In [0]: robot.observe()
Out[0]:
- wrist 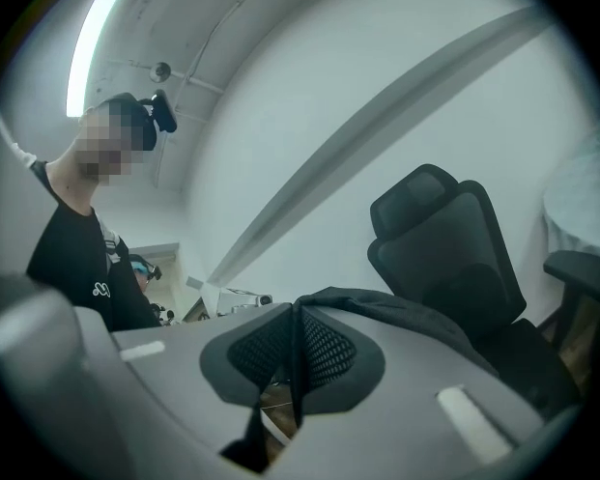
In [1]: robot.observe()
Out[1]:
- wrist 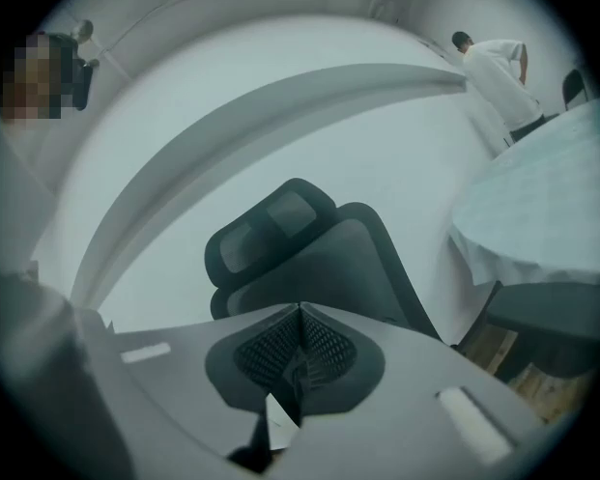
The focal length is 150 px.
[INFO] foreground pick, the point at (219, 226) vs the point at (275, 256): the point at (275, 256)
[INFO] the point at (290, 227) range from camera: 38.6 cm
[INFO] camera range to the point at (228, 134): 45.5 cm
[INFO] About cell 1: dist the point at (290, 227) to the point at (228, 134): 45.4 cm
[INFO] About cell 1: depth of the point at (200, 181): 47.2 cm
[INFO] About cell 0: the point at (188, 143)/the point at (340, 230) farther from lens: the point at (188, 143)
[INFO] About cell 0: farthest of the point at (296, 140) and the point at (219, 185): the point at (219, 185)
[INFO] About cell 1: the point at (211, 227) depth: 45.5 cm
